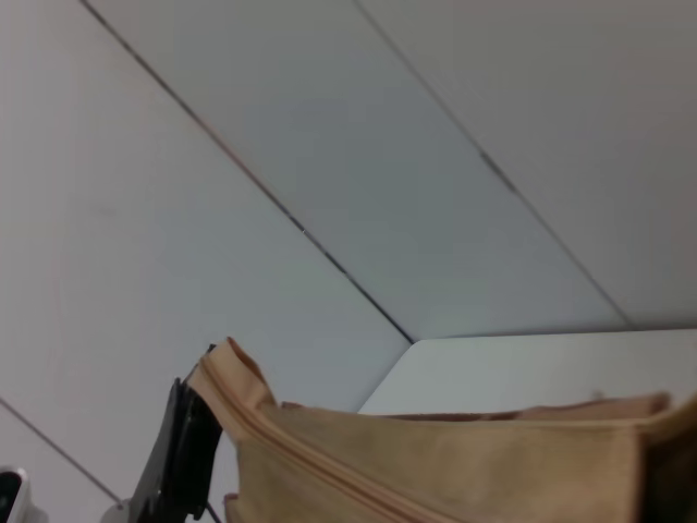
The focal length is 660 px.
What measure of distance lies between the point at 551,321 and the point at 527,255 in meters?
0.09

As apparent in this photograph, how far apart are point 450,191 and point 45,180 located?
478 mm

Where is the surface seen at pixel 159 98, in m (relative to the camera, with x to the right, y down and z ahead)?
(-0.251, -0.210, 0.848)

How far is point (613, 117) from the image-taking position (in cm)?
48.0

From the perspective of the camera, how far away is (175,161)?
84.7 cm

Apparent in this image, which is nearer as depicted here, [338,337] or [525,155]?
[525,155]

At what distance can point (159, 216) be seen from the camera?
2.727 feet

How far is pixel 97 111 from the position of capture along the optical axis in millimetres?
816

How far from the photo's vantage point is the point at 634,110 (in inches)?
18.32

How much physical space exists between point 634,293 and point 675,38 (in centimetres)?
24.9

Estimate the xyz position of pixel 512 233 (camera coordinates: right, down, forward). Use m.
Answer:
(0.151, -0.028, 0.638)

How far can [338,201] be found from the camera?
804mm

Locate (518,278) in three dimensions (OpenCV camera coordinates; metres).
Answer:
(0.168, 0.016, 0.681)

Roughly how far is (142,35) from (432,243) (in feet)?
1.47

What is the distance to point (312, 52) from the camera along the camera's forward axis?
64.4 centimetres

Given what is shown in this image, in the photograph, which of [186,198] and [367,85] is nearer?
[367,85]

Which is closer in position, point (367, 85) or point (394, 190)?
point (367, 85)

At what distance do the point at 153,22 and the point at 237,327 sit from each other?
1.265ft

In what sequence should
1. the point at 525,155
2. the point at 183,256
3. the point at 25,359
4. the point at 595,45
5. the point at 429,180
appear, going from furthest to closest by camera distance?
the point at 183,256
the point at 25,359
the point at 429,180
the point at 525,155
the point at 595,45

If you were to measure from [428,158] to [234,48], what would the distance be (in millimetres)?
254

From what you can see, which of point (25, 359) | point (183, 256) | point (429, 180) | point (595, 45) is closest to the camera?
point (595, 45)

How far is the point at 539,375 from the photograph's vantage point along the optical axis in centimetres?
64.0

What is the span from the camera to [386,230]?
0.78m
